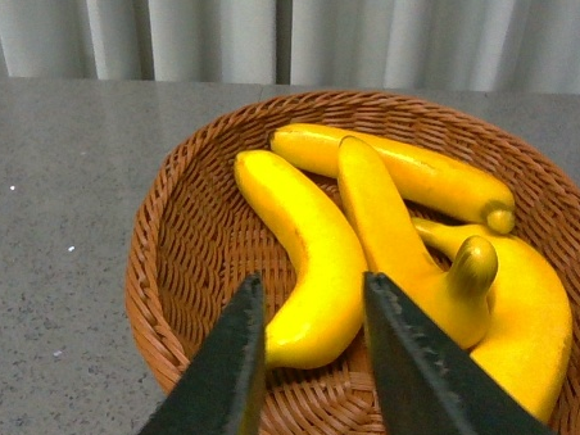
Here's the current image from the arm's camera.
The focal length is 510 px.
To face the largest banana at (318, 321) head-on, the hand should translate 0.02 m to the right and 0.12 m down.
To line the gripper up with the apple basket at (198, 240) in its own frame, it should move 0.04 m to the left and 0.13 m down.
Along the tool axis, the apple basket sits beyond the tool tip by 0.18 m.
